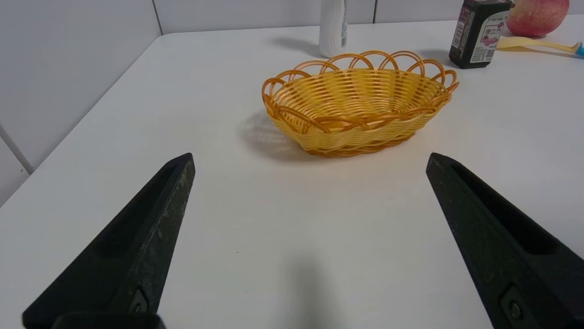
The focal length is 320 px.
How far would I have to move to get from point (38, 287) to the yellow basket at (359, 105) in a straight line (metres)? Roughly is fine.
Looks like 0.30 metres.
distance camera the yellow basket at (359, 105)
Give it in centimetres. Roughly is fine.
It's about 33 centimetres away.
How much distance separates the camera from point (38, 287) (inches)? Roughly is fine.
Its depth is about 8 inches.
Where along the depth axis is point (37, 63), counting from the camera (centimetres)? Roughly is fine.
That's 32 centimetres.
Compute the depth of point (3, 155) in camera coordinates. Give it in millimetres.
Somewhere near 273 millimetres.
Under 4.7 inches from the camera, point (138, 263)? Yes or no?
yes
